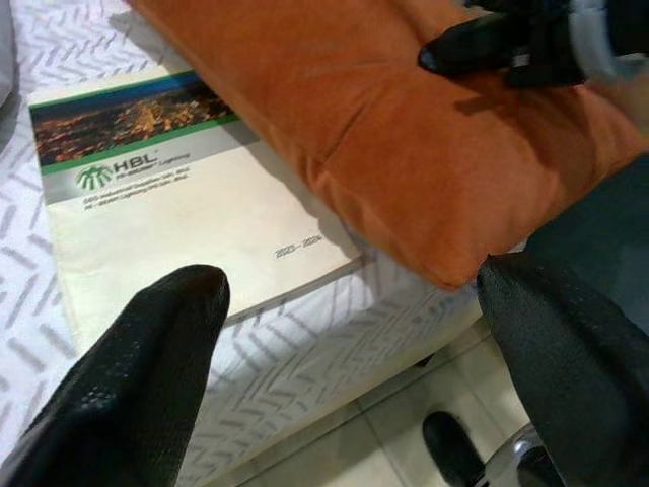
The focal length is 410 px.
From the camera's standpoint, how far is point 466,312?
49.4 cm

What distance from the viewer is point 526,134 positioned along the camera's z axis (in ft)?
0.801

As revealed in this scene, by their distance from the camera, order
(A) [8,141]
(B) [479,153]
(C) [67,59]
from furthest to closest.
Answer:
(C) [67,59] → (A) [8,141] → (B) [479,153]

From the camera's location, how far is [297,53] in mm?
279

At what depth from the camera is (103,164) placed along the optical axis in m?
0.341

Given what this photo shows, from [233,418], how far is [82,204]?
0.205 meters

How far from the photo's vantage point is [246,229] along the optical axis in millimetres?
316

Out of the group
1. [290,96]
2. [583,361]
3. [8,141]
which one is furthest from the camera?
[8,141]

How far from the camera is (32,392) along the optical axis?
0.823 feet

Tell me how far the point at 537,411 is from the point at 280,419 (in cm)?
34.4

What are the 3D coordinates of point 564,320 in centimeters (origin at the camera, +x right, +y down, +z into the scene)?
(3.9, 1.3, 6.7)

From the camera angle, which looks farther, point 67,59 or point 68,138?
point 67,59

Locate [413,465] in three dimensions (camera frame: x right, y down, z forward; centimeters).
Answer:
(13.7, 35.7, 65.8)

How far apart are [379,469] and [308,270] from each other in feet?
1.627

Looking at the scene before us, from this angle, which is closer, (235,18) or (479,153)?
(479,153)

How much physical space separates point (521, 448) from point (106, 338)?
0.427 m

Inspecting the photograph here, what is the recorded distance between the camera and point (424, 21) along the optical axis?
27.8cm

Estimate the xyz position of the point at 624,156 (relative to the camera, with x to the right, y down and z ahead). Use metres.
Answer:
(0.216, -0.063, 0.297)

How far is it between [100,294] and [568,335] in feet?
0.962

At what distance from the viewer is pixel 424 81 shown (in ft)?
0.817

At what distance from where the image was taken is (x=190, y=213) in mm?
321

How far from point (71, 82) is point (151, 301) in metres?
0.427
